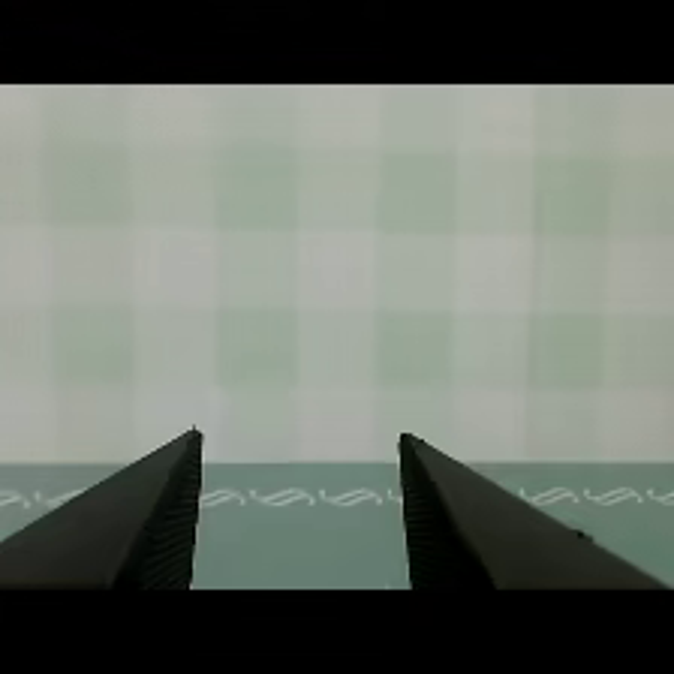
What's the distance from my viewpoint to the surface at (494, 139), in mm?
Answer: around 355 mm
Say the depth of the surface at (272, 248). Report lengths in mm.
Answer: around 353 mm
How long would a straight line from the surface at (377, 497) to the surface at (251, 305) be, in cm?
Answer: around 11.8 cm
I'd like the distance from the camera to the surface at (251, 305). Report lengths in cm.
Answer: around 35.5 cm
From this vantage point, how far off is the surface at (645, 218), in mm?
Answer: around 365 mm
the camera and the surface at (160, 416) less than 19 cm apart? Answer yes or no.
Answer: no
